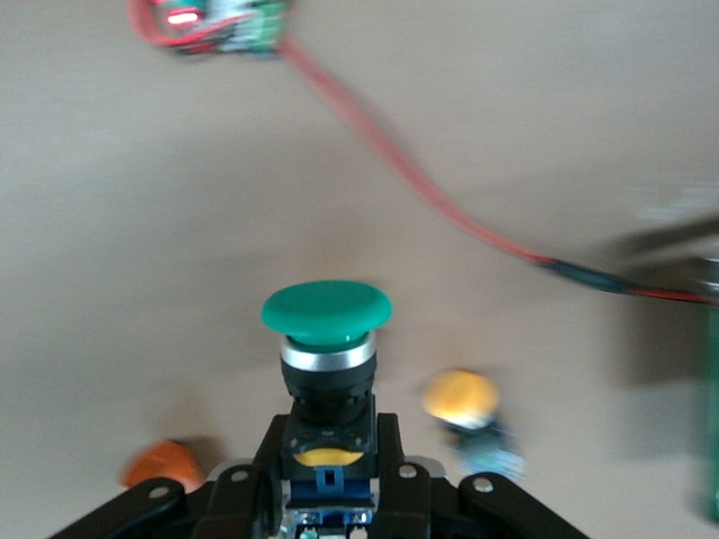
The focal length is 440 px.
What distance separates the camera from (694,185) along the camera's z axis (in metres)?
0.238

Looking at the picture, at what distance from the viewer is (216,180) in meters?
0.247

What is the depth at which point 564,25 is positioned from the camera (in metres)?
0.209

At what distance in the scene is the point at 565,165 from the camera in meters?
0.237

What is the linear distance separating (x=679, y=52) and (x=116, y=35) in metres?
0.280

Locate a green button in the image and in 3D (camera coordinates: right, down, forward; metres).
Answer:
(327, 311), at (-0.010, 0.010, 0.122)

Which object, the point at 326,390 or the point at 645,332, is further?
the point at 645,332

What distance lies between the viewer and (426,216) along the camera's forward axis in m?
0.252

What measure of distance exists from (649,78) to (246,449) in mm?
351

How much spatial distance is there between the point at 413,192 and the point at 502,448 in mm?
179

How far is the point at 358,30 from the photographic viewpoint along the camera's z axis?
21.3 cm

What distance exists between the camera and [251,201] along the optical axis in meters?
0.251

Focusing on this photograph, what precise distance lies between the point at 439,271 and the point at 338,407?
156 millimetres

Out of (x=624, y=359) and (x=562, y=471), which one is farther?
(x=562, y=471)

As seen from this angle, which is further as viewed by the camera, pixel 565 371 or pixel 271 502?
pixel 565 371

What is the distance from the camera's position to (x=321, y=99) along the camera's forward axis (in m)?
0.227

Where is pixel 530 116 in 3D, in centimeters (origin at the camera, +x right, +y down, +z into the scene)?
(8.8, -8.3, 22.7)

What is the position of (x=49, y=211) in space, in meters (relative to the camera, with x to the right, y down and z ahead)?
(-0.187, -0.038, 0.258)
